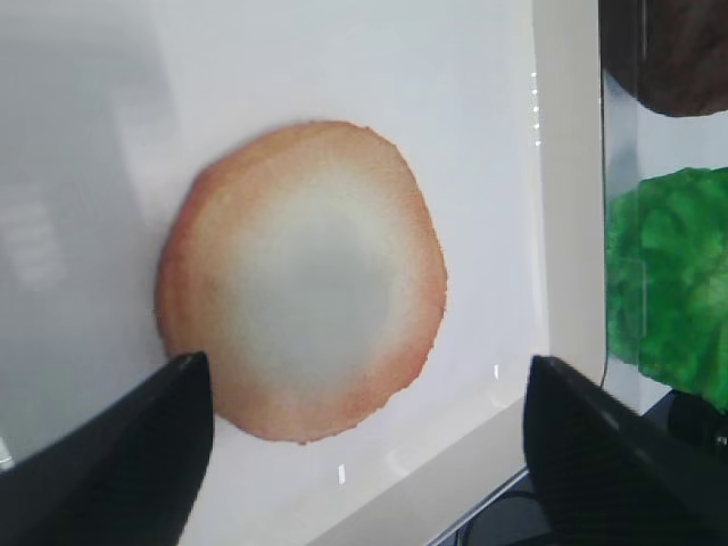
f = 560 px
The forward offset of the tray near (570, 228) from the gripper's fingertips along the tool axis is 5.0 inches.
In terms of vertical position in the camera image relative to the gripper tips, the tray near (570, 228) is further up.
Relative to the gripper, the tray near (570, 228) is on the right.
